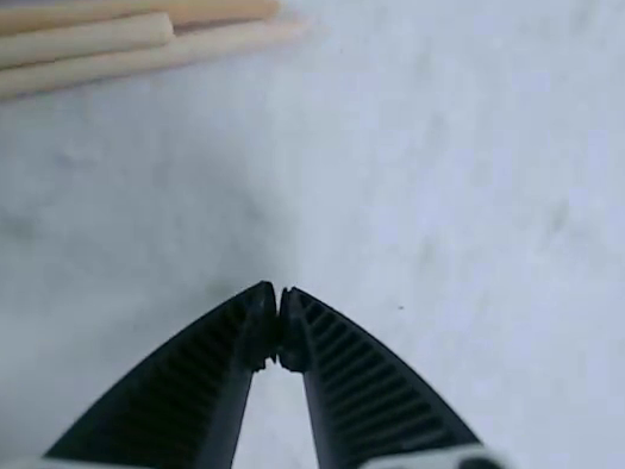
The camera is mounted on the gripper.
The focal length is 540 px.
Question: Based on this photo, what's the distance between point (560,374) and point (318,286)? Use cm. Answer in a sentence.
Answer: My estimate is 9.7 cm.

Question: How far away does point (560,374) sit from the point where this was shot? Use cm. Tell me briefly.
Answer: Somewhere near 19.0 cm.

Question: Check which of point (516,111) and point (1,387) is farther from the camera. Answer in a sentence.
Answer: Point (516,111) lies farther out.

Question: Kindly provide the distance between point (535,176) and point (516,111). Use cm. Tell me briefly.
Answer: ~2.2 cm

